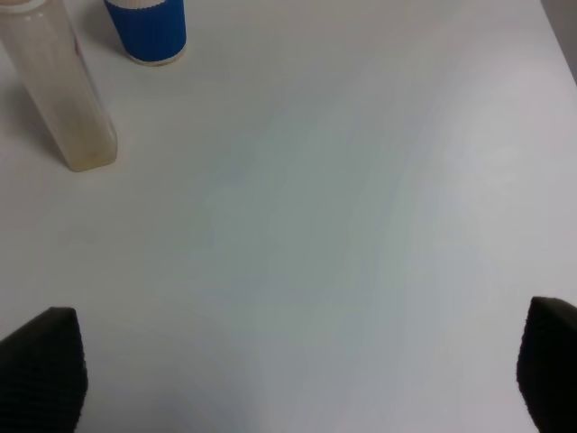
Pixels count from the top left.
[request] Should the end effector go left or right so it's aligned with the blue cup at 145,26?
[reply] My answer: left.
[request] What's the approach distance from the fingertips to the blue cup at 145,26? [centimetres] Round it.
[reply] 39 centimetres forward.
